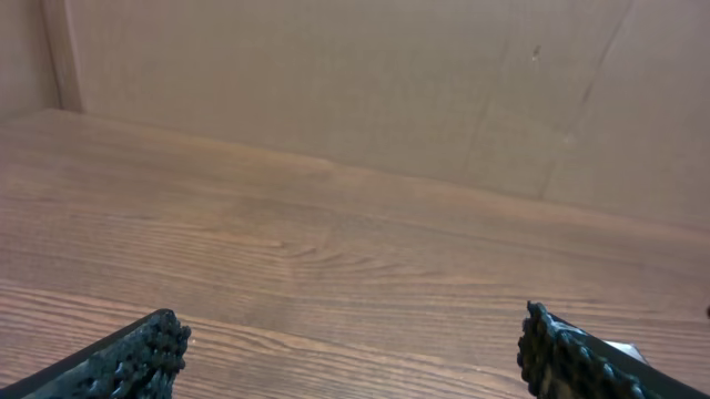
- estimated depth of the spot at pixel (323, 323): 12.5 inches.
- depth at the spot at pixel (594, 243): 20.8 inches.
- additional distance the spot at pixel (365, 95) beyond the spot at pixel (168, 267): 9.1 inches.
